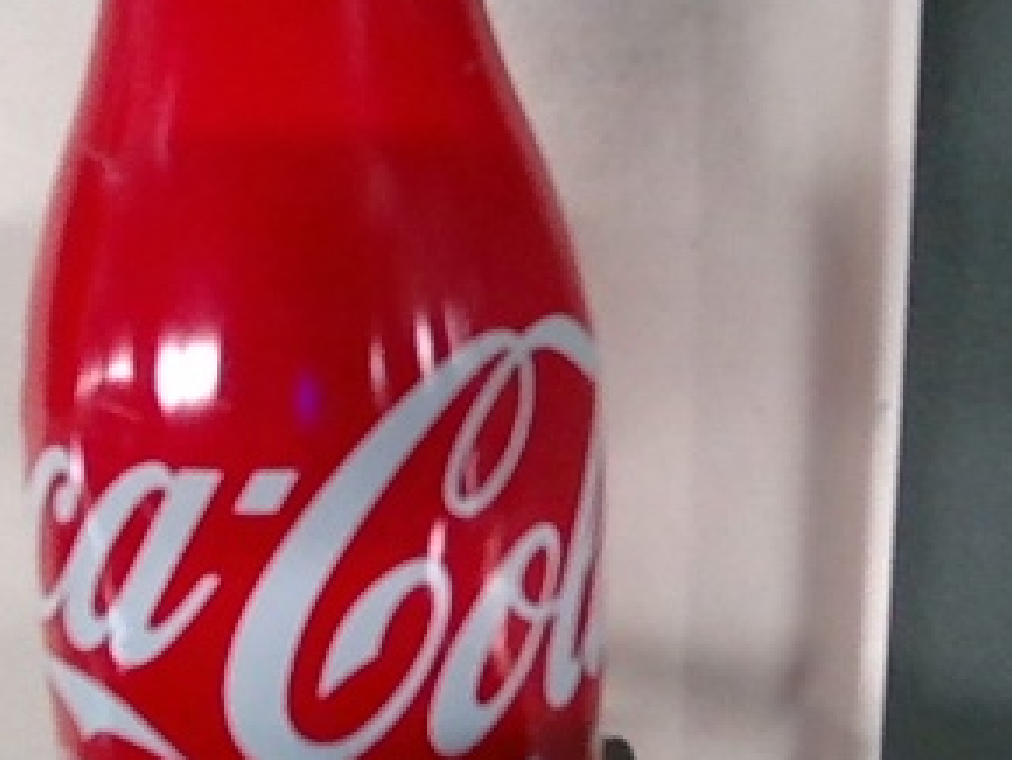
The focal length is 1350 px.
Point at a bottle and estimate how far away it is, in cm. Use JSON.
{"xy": [306, 380], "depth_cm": 10.0}
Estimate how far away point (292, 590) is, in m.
0.103
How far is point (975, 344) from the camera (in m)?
0.176
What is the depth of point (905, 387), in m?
0.178
